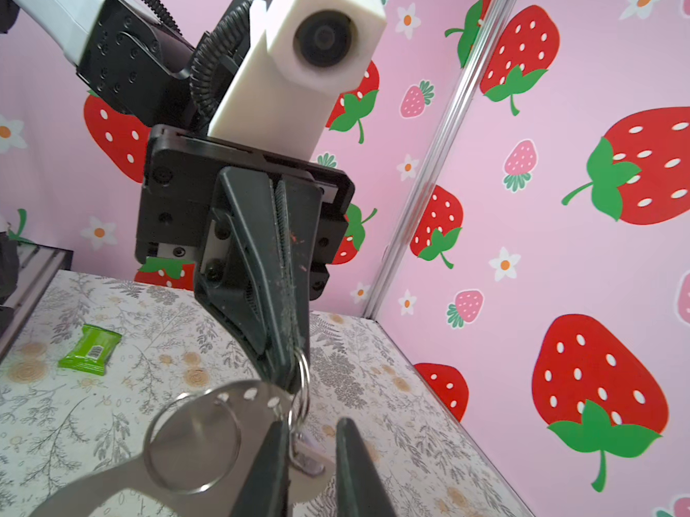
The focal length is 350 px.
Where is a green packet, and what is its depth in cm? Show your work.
Position in the image: (92, 350)
Opposite edges: (80, 370), (99, 327)
Span in pixels = sqrt((99 - 80)^2 + (370 - 327)^2) = 47 px
Physical span: about 6.4 cm
Distance from the camera = focal length * physical span / span in pixels = 350 * 6.4 / 47 = 47.7 cm
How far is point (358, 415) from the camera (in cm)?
57.3
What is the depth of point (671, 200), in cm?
48.3
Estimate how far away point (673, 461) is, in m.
0.43
